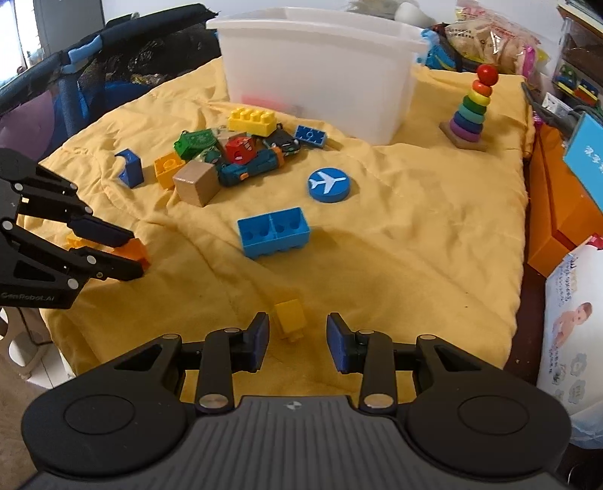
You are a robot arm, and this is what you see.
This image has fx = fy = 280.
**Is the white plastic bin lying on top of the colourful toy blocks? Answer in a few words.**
No, it's behind them.

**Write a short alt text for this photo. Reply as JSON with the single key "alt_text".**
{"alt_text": "A robot gripper over a yellow cloth scattered with colourful toy blocks, with a white plastic bin at the back"}

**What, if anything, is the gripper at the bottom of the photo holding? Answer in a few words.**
Nothing, its jaws are open.

**How far into the scene is the white bin at pixel 320,75, counting from the camera?**
259 millimetres

